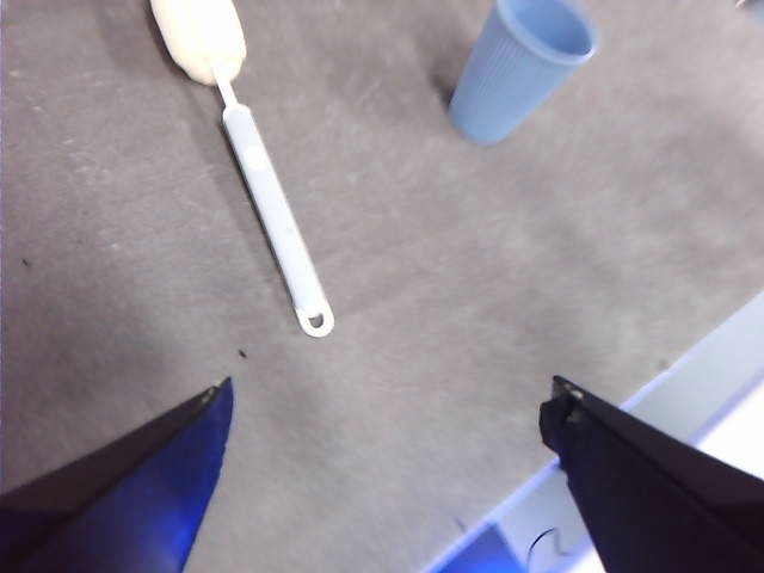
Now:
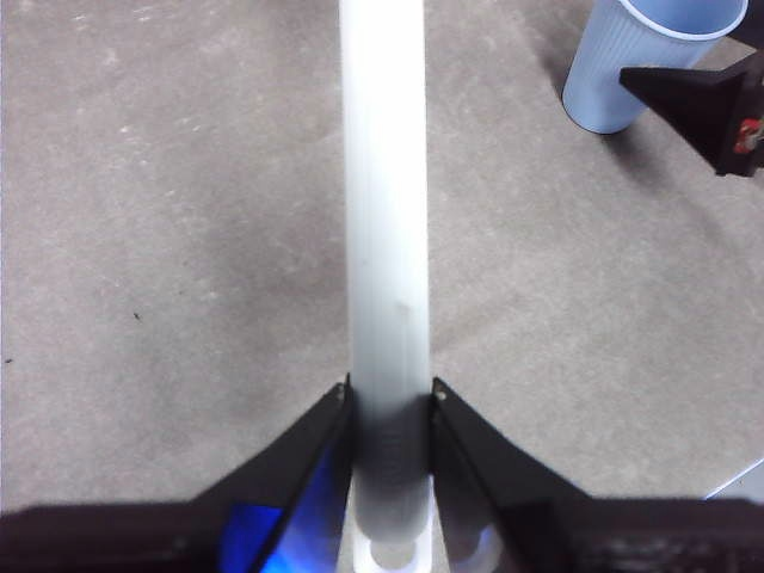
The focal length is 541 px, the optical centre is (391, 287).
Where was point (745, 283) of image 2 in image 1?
[595, 270]
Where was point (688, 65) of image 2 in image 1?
[554, 84]
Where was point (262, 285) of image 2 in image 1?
[171, 242]
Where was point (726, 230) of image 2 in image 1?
[579, 229]
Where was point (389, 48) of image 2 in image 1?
out of view
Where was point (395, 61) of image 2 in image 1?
out of view
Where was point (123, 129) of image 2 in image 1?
[14, 76]
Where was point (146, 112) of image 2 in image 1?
[41, 63]
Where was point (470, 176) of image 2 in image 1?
[375, 164]
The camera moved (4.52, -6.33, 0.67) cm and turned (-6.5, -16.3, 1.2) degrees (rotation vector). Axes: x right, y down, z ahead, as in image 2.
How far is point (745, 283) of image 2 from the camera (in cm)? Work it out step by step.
In image 1: (595, 270)
Lens distortion: small
With the camera's turn undone = (595, 270) rotated by (6.5, 16.3, -1.2) degrees = (801, 192)
Disparity in y = 192 - 283 = -91 px
Pixels from centre = 192 - 287 = -95 px
Depth = (focal length * move down - pixels from centre * move ahead) / disparity = (541 * (-6.33) - (-95) * 0.67) / (-91) = (-3424.53 - (-63.65)) / (-91) = -3360.88 / (-91) = 36.9 cm
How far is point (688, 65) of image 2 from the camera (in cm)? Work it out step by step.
In image 1: (554, 84)
Lens distortion: small
With the camera's turn undone = (554, 84) rotated by (6.5, 16.3, -1.2) degrees = (753, -32)
Disparity in y = -32 - 65 = -97 px
Pixels from centre = -32 - 287 = -319 px
Depth = (focal length * move down - pixels from centre * move ahead) / disparity = (541 * (-6.33) - (-319) * 0.67) / (-97) = (-3424.53 - (-213.73)) / (-97) = -3210.8 / (-97) = 33.1 cm
